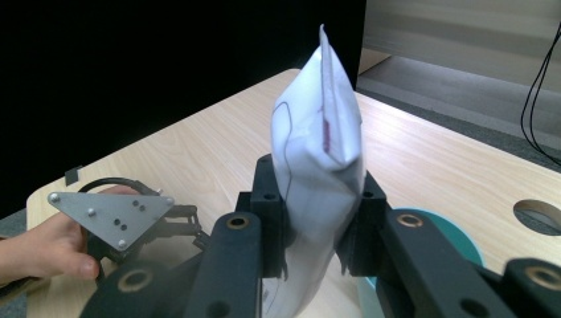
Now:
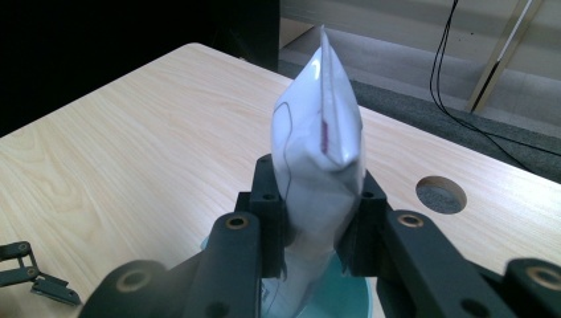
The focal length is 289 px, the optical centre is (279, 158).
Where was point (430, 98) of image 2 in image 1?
[520, 134]
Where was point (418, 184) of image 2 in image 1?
[516, 206]
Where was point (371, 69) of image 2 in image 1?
[450, 100]
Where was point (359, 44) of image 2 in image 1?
[438, 74]
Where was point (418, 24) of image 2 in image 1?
[510, 56]
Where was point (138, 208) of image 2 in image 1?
hidden
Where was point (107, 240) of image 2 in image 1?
hidden
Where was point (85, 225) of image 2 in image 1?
[218, 205]
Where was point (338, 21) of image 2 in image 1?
[419, 52]
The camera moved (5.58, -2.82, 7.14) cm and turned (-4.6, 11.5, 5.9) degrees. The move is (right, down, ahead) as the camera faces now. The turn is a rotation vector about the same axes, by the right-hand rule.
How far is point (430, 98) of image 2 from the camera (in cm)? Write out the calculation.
In image 1: (520, 134)
Lens distortion: small
Corrected for the turn = (520, 134) rotated by (4.6, -11.5, -5.9) degrees = (433, 96)
Shift in x = 433 − 430 = 3 px, too small to triangulate
Depth ≈ 146.5 cm
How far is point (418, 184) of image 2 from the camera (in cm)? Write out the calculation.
In image 1: (516, 206)
Lens distortion: small
Corrected for the turn = (516, 206) rotated by (4.6, -11.5, -5.9) degrees = (433, 159)
Shift in y = 159 − 184 = -25 px
Pixels from centre = 159 − 158 = 1 px
Depth = (focal length × move down − pixels from centre × move ahead) ÷ shift = (289 × (-2.82) − 1 × 7.14) ÷ (-25) = (-814.98 − 7.14) ÷ (-25) = -822.12 ÷ (-25) = 32.9 cm
